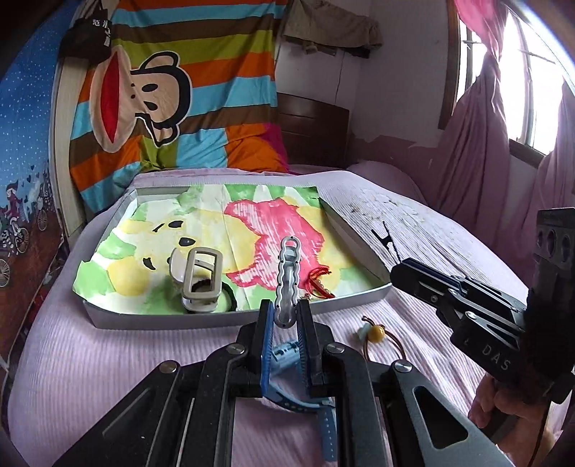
How far back from the lens is the spot at pixel [390, 169]?

About 110.0 cm

Which one's nearer, the spot at pixel [272, 102] or the spot at pixel [311, 216]?

The spot at pixel [311, 216]

Which one is closer to the lens, the spot at pixel [215, 135] or the spot at pixel [337, 353], in this image?

The spot at pixel [337, 353]

